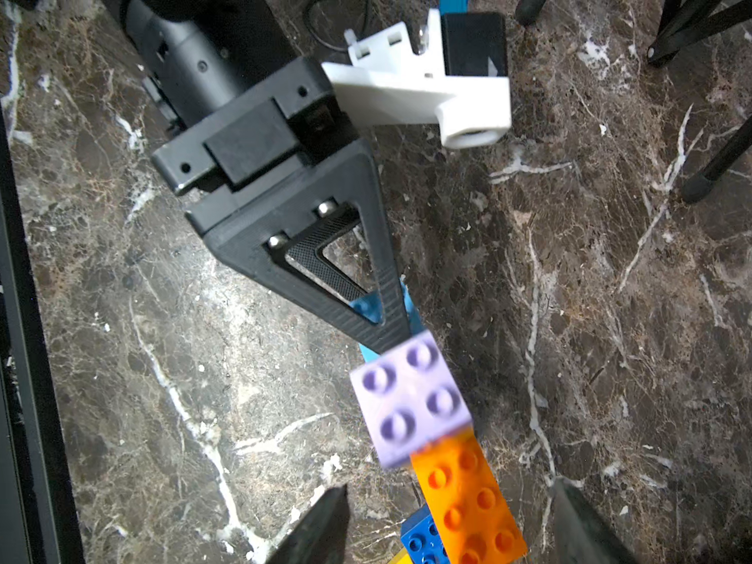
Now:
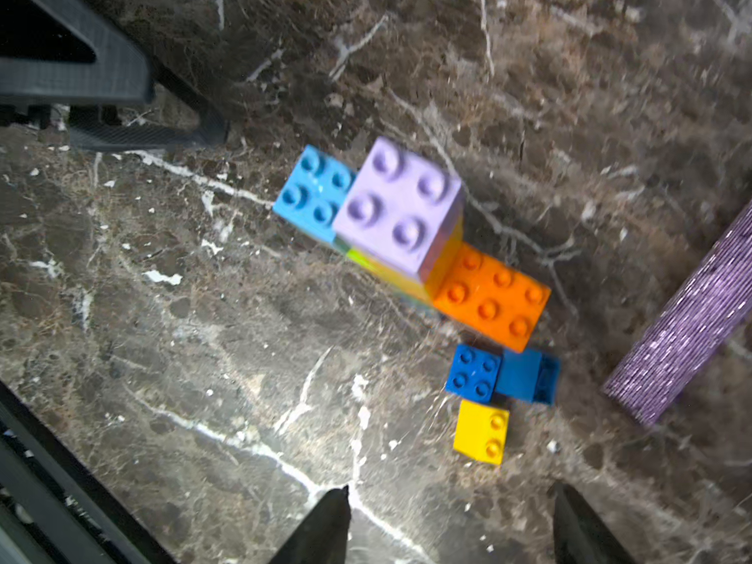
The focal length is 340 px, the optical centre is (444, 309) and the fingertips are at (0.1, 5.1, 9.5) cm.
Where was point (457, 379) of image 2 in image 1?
[414, 541]
